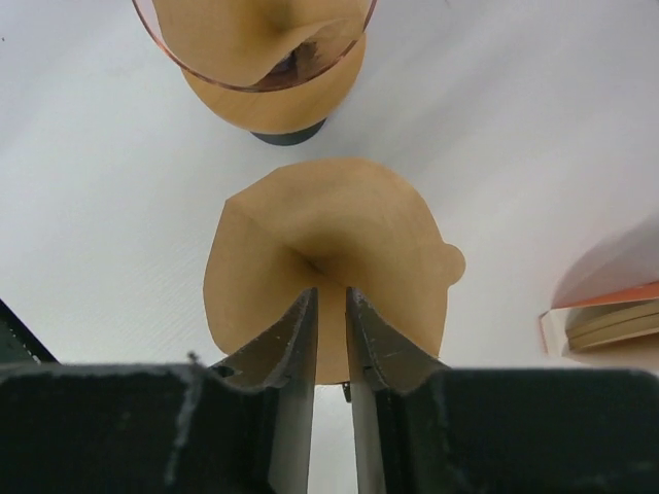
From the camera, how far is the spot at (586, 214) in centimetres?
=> 41.7 centimeters
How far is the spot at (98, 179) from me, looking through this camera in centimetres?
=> 38.6 centimeters
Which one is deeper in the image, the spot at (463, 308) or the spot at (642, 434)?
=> the spot at (463, 308)
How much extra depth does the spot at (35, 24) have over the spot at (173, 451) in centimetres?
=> 34.2 centimeters
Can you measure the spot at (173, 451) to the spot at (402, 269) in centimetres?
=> 17.1 centimeters
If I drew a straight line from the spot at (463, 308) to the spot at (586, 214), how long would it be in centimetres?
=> 16.2 centimeters
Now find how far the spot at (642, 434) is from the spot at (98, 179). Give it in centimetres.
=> 44.3 centimeters
